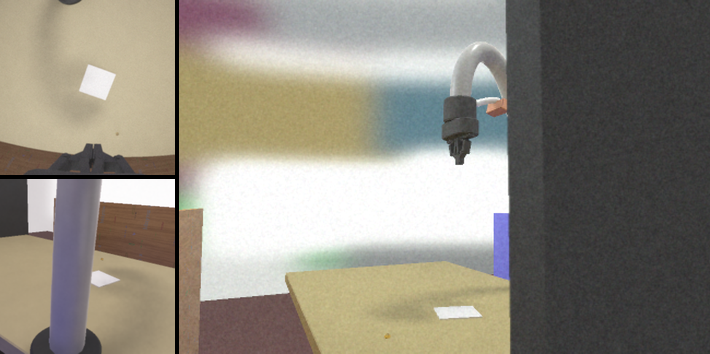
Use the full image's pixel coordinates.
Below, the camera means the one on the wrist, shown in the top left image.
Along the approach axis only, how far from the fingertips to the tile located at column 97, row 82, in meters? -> 0.296
